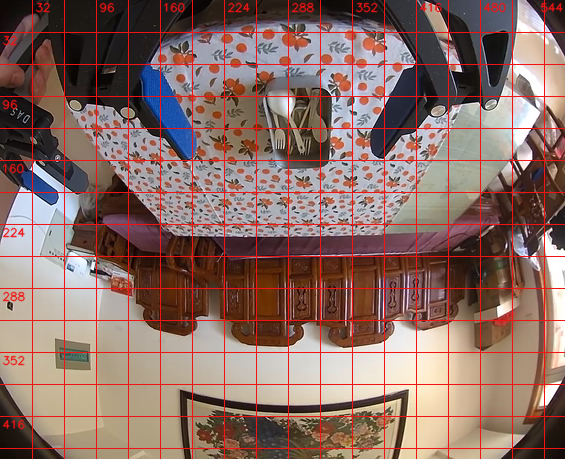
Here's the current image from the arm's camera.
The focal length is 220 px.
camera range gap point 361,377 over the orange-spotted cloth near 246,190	22.6 in.
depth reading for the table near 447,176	21.7 in.
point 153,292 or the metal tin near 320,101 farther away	Point 153,292.
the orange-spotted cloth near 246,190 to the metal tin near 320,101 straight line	14.4 in.
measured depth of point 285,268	60.6 in.
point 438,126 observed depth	15.8 in.
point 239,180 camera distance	24.8 in.
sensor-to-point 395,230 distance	35.1 in.
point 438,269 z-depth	58.2 in.
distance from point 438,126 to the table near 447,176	9.3 in.
